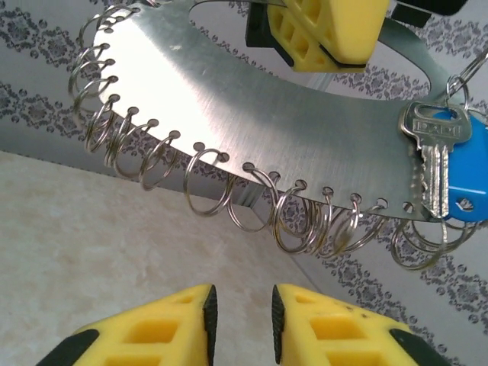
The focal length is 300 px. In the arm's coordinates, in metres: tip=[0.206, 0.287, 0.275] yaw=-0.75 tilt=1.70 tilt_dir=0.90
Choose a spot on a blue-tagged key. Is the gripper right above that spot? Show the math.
Blue-tagged key: at (468, 158)
Where the gripper would land: below the picture
Error right in the picture ≈ 0.053 m
Error up in the picture ≈ 0.030 m
Picture right, in the arm's axes = (cos(yaw), sin(yaw)) = (cos(-0.75), sin(-0.75)) = (0.732, -0.682)
Picture up, in the arm's axes = (-sin(yaw), cos(yaw)) = (0.682, 0.732)
Move = error right × picture right + error up × picture up = 0.053 × (0.732, -0.682) + 0.030 × (0.682, 0.732) = (0.059, -0.014) m
New position = tip + move = (0.206, 0.287) + (0.059, -0.014) = (0.265, 0.273) m
Length of the move = √(0.059² + (-0.014)²) = 0.061 m
Lined up (within 0.02 m)? 0.061 ≥ 0.02, so no
